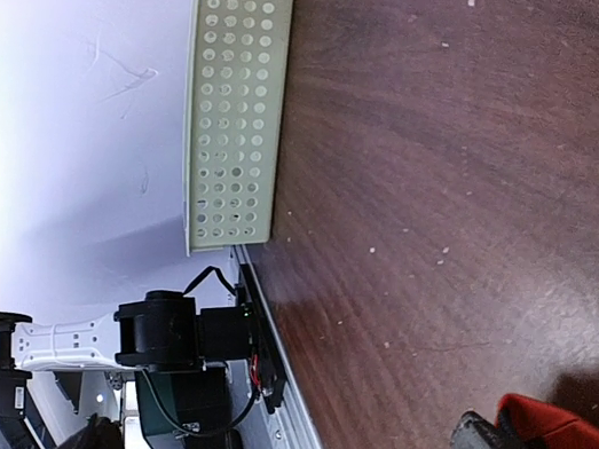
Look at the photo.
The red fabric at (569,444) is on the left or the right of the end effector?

right

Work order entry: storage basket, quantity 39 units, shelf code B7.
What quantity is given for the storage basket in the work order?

39 units

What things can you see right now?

I can see a brown tabletop, a pale basket with round holes, a black and white robotic arm, cables, a metal rail and a red item.

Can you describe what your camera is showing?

A brown wood-grain tabletop fills much of the view, with a pale perforated plastic basket near its edge, a black and white robotic arm below it, and something red in the bottom right corner.

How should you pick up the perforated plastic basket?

Grip it gently by its rim and lift it evenly so that it doesn't tip.

